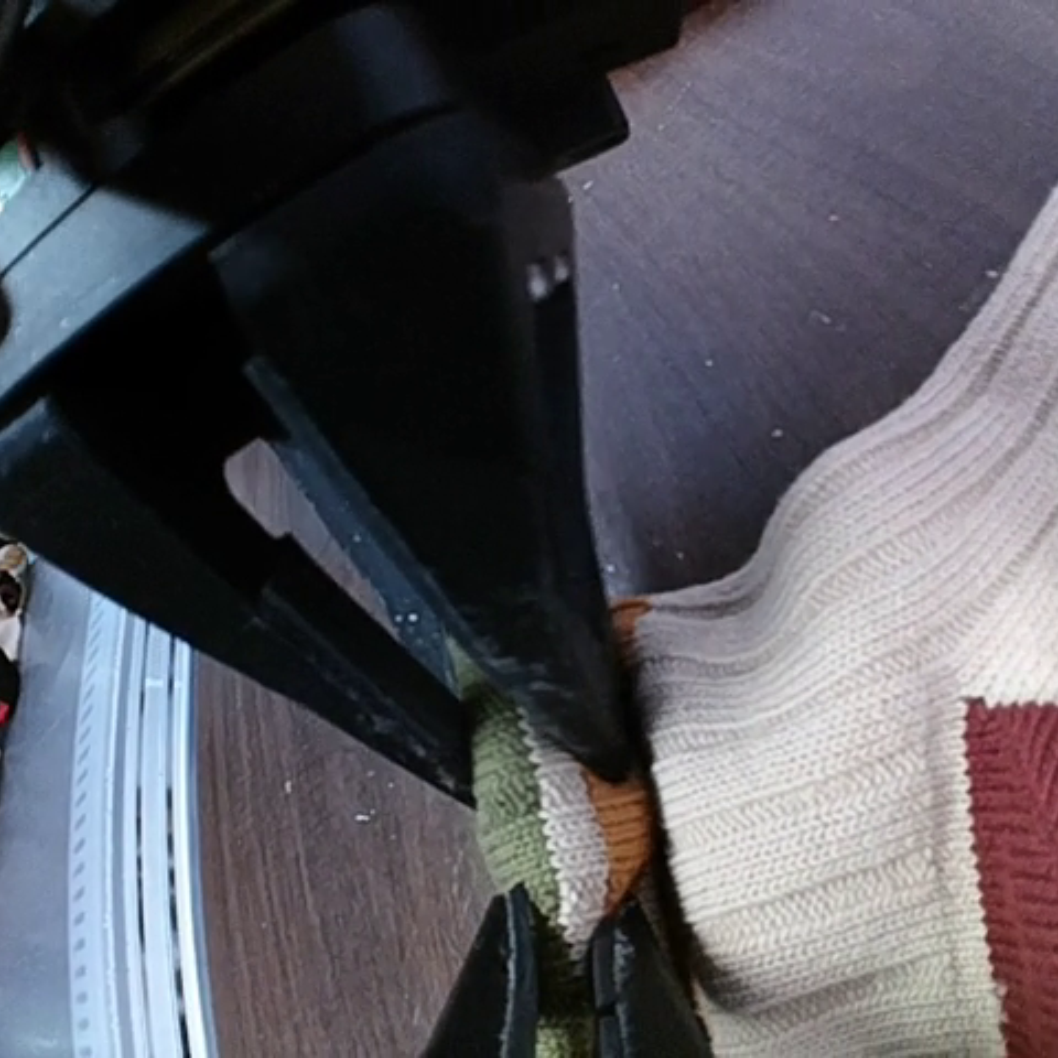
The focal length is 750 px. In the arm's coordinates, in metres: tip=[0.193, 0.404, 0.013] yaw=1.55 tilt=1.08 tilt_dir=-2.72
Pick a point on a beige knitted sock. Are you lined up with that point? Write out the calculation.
Beige knitted sock: pixel (1034, 538)
Where the gripper would land if it went straight down: (598, 923)
Error right in the image ~ 0.068 m
Error up in the image ~ 0.038 m
Image right, in the arm's axes = (cos(yaw), sin(yaw)) = (cos(1.55), sin(1.55)) = (0.021, 1.000)
Image up, in the arm's axes = (-sin(yaw), cos(yaw)) = (-1.000, 0.021)
Move = error right * image right + error up * image up = 0.068 * (0.021, 1.000) + 0.038 * (-1.000, 0.021) = (-0.037, 0.069) m
Target = tip + move = (0.193, 0.404) + (-0.037, 0.069) = (0.156, 0.473) m
Length of the move = sqrt((-0.037)**2 + 0.069**2) = 0.078 m
Lined up (within 0.02 m)? 0.078 >= 0.02, so no
